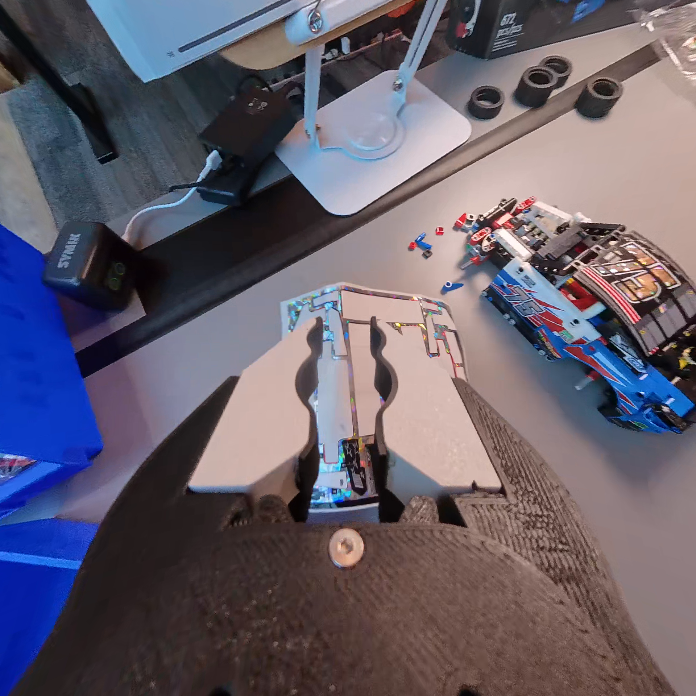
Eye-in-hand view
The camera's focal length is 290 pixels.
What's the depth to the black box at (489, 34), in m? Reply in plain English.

The depth is 0.390 m.

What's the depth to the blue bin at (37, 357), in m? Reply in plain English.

The depth is 0.261 m.

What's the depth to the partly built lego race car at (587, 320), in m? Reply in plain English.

The depth is 0.251 m.

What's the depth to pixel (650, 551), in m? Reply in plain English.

The depth is 0.238 m.

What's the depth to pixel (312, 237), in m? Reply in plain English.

The depth is 0.345 m.

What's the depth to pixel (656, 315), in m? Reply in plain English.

The depth is 0.228 m.

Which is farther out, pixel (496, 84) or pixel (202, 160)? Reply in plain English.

Farther: pixel (202, 160)

